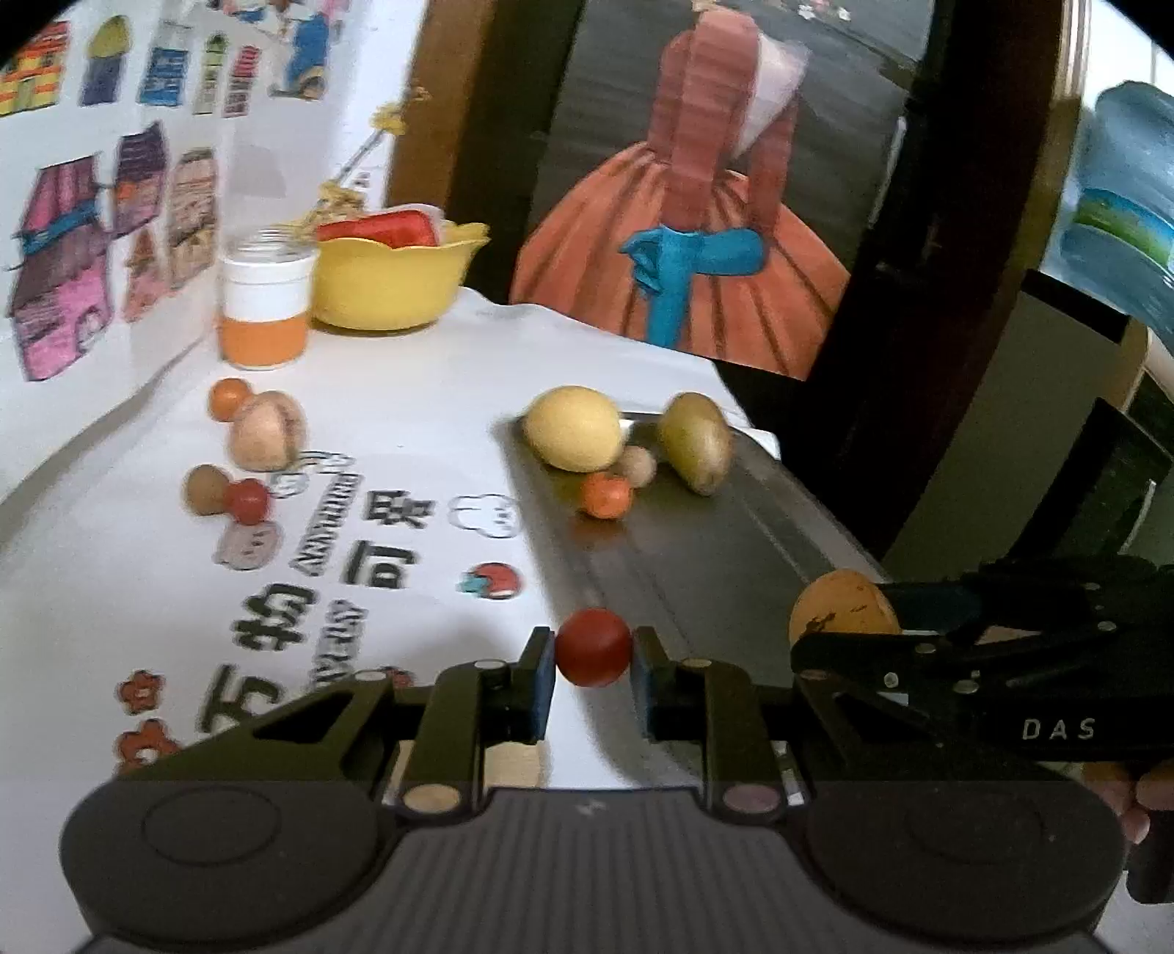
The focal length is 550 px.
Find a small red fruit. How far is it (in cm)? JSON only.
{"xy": [593, 646], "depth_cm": 14.7}
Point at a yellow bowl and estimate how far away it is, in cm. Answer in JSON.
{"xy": [393, 283], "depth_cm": 42.5}
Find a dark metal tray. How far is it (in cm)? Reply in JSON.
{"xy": [720, 558], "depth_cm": 31.4}
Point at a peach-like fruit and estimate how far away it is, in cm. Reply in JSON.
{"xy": [266, 439], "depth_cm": 26.1}
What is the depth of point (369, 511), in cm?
27.7
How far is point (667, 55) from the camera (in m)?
0.623
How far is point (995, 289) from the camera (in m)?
0.650
